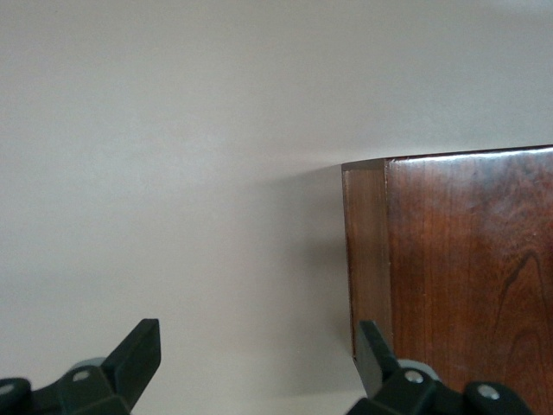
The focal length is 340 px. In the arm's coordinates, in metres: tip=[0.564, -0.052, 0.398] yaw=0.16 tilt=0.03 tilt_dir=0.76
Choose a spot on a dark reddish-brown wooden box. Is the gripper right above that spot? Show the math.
Dark reddish-brown wooden box: pixel (450, 231)
Spot straight below the gripper: (267, 230)
Gap right in the picture ≈ 0.200 m
Gap up in the picture ≈ 0.024 m
Picture right, in the arm's axes = (cos(yaw), sin(yaw)) = (cos(0.16), sin(0.16)) = (0.987, 0.159)
Picture up, in the arm's axes = (-sin(yaw), cos(yaw)) = (-0.159, 0.987)
Move = gap right * picture right + gap up * picture up = 0.200 * (0.987, 0.159) + 0.024 * (-0.159, 0.987) = (0.194, 0.055) m
Goal = tip + move = (0.564, -0.052) + (0.194, 0.055) = (0.758, 0.003) m
Distance to move = sqrt(0.194^2 + 0.055^2) = 0.202 m
Lined up (within 0.02 m)? 0.202 >= 0.02, so no
